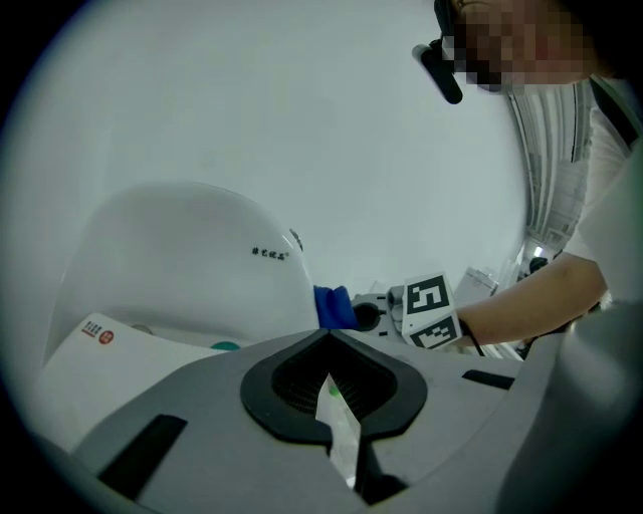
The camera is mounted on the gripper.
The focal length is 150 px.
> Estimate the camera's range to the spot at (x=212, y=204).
Estimated at 17.3 cm.
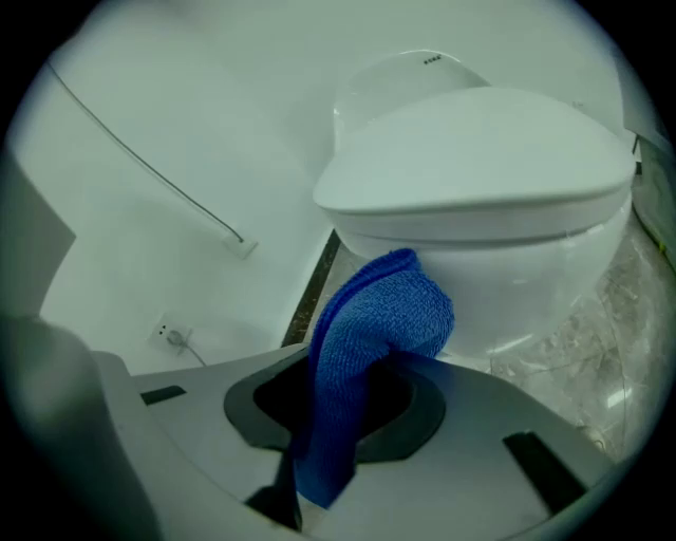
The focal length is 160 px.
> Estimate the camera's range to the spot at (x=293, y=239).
Estimated at 67.3 cm.
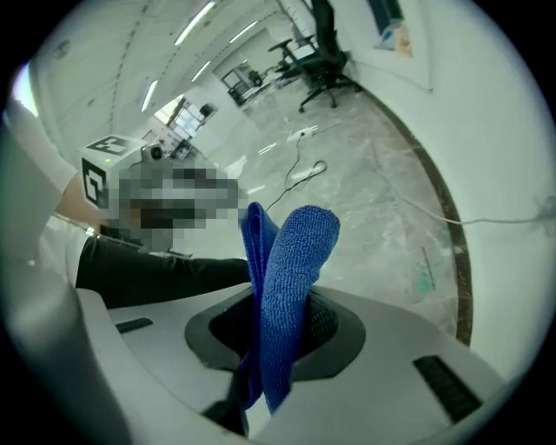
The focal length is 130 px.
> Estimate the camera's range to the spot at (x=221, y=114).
Estimated at 211.7 cm.
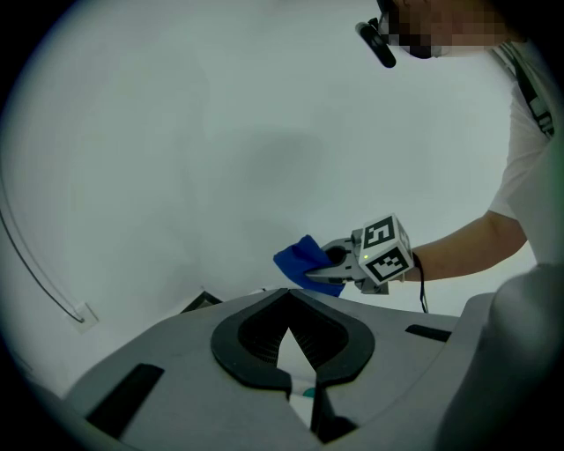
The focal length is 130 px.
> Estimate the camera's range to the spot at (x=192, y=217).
Estimated at 53.3 cm.
